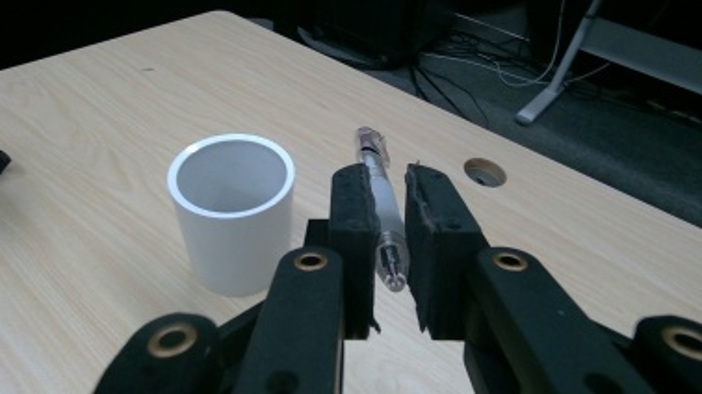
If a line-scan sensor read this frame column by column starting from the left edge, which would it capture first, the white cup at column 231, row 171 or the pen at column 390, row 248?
the white cup
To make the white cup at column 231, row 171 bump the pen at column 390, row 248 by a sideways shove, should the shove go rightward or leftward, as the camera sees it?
rightward
